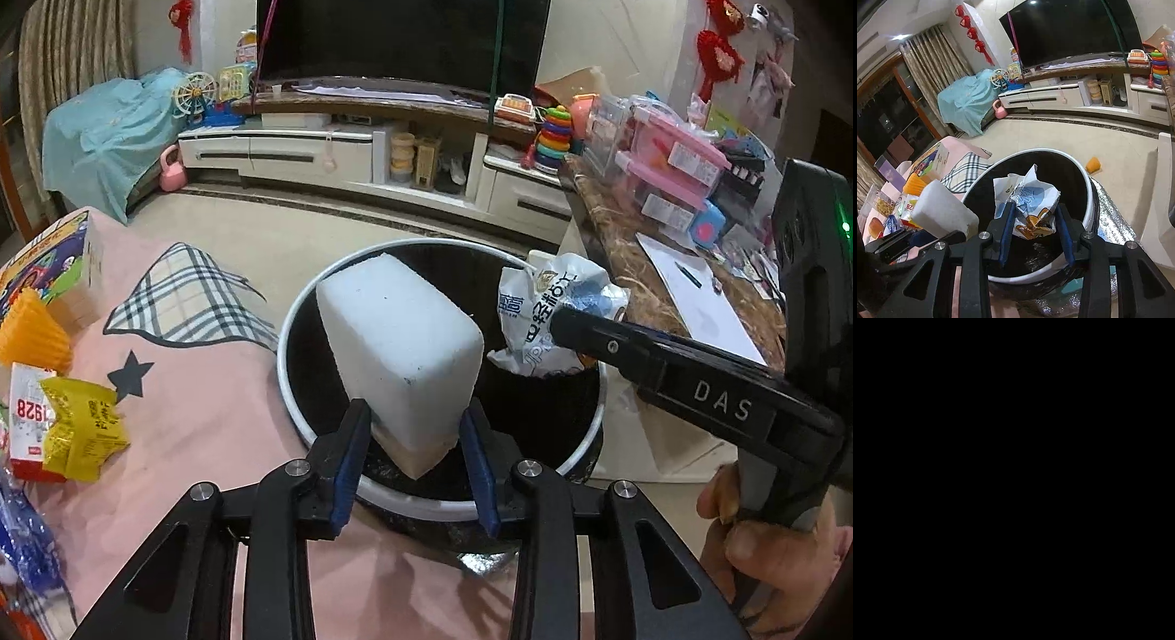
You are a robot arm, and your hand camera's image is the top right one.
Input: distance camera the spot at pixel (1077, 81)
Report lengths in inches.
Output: 38.6 inches
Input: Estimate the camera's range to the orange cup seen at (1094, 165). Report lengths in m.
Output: 0.705 metres
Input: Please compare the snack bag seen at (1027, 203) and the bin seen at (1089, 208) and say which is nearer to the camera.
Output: the snack bag
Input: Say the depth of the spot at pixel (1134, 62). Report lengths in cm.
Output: 55.6 centimetres
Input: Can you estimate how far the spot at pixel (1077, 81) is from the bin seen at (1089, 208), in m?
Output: 1.144 metres
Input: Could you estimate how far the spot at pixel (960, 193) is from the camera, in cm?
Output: 29.7 centimetres
